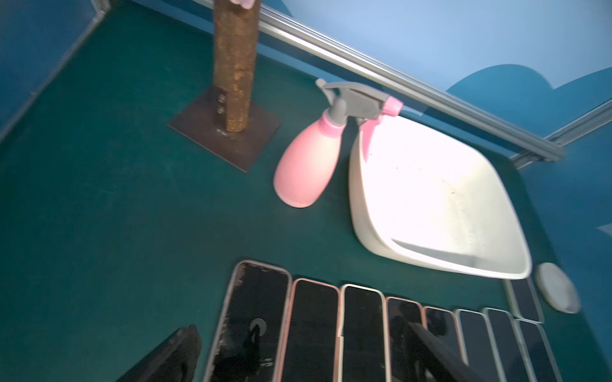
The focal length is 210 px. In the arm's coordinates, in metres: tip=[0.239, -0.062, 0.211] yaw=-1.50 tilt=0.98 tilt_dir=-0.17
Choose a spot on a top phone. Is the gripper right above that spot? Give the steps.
Top phone: at (309, 357)
Going straight down, the gripper lands at: (248, 322)
Offset right in the picture ≈ 0.078 m
Offset up in the picture ≈ -0.038 m
Picture right, in the arm's axes = (cos(yaw), sin(yaw)) = (cos(-1.50), sin(-1.50)) = (0.071, -0.997)
Picture up, in the arm's axes = (-sin(yaw), cos(yaw)) = (0.997, 0.071)
Move = offset right × picture right + offset up × picture up = 0.078 × (0.071, -0.997) + (-0.038) × (0.997, 0.071) = (-0.032, -0.080) m
Target = tip + move = (0.239, -0.062) + (-0.032, -0.080) = (0.207, -0.142) m
Distance to move = √((-0.032)² + (-0.080)²) = 0.086 m
Lined up (within 0.02 m)? 0.086 ≥ 0.02, so no
